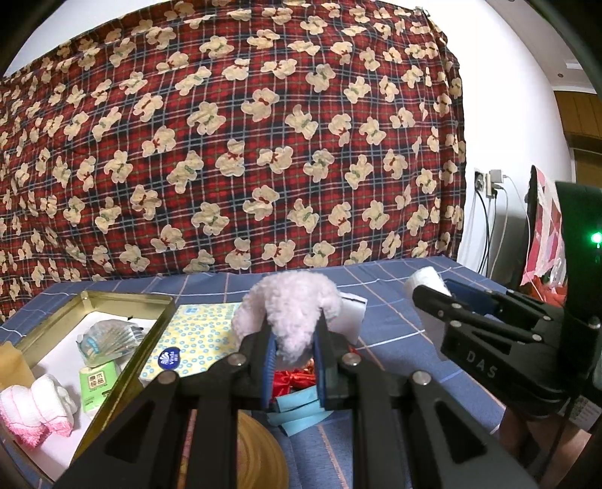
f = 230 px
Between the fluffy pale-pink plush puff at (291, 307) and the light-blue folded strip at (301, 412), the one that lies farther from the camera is the light-blue folded strip.
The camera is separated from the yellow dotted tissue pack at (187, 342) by 183 mm.
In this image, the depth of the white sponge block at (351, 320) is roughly 257 mm.
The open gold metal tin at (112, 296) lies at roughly 270 mm from the camera.
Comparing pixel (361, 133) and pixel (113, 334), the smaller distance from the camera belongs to pixel (113, 334).
